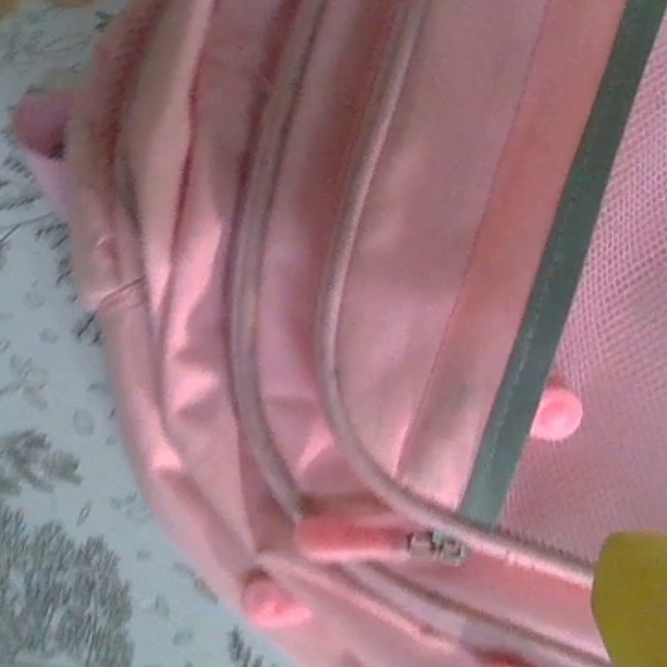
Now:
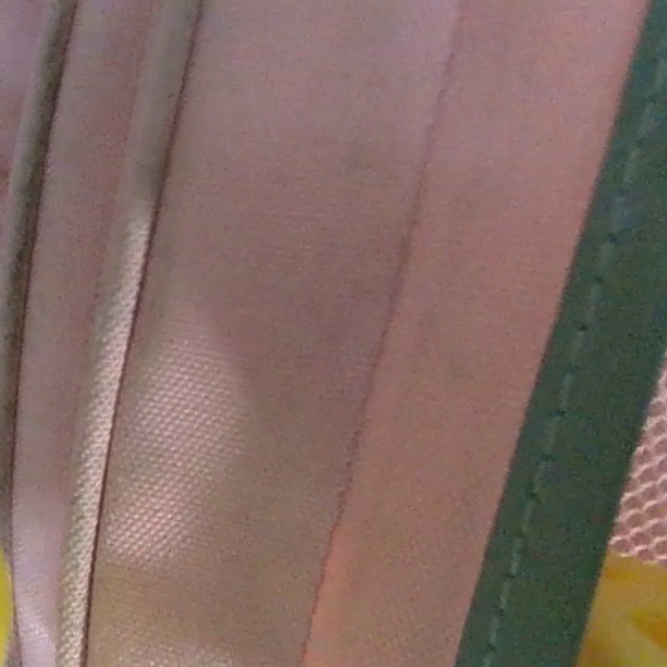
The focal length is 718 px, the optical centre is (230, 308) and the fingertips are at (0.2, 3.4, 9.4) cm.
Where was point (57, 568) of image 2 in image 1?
[327, 243]
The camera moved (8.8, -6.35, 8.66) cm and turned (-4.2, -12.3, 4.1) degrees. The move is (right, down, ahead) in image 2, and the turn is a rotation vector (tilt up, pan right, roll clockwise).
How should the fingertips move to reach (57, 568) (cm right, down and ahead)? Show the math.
In image 1: (327, 243)
Lens distortion: small
Corrected for the turn = (327, 243) rotated by (4.2, 12.3, -4.1) degrees = (486, 171)
Parallax in x = 486 - 57 = 429 px
Pixels from centre = 486 - 230 = 256 px
Depth = (focal length * move right - pixels from centre * move ahead) / parallax = (718 * 8.8 - 256 * 8.66) / 429 = (6318.4 - 2216.96) / 429 = 4101.44 / 429 = 9.6 cm
Right of the camera = (x - centre x) * depth / focal length = (57 - 230) * 9.6 / 718 = -2.3 cm
Down from the camera = (y - centre y) * depth / focal length = (568 - 308) * 9.6 / 718 = 3.5 cm
Offset = (right, down, depth) - fingertips = (-2.3, 3.5, 9.6) - (0.2, 3.4, 9.4) = (-2.5, 0.1, 0.2) cm
Between the fingers? maybe
